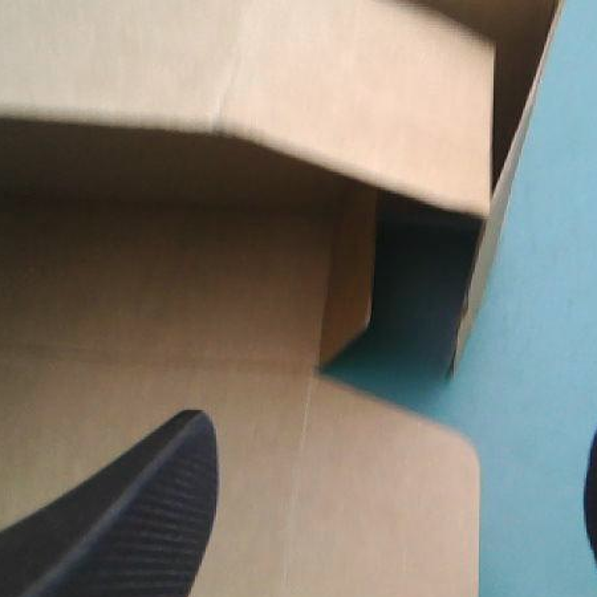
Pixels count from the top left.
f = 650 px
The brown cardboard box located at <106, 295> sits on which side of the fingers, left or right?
left
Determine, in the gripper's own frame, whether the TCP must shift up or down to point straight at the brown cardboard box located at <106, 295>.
down
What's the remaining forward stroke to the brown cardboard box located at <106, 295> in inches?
10.2 inches
